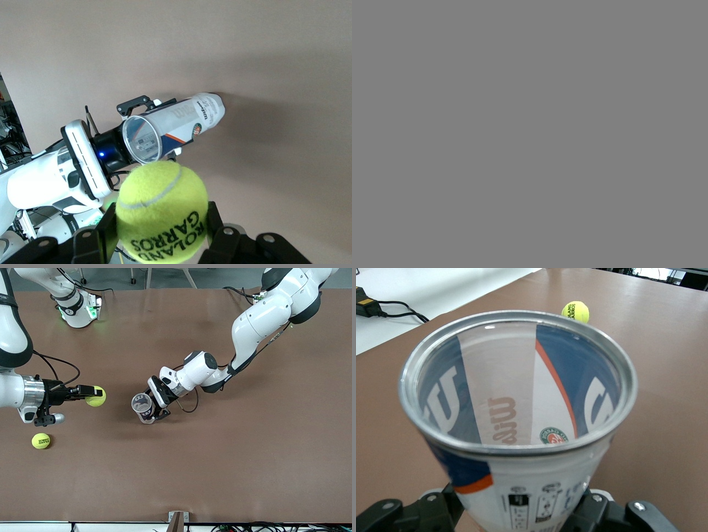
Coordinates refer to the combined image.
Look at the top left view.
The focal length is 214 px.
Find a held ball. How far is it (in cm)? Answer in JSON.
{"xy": [161, 212], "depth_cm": 11.2}
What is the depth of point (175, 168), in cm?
13.2
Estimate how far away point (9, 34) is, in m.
0.961
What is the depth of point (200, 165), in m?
0.533
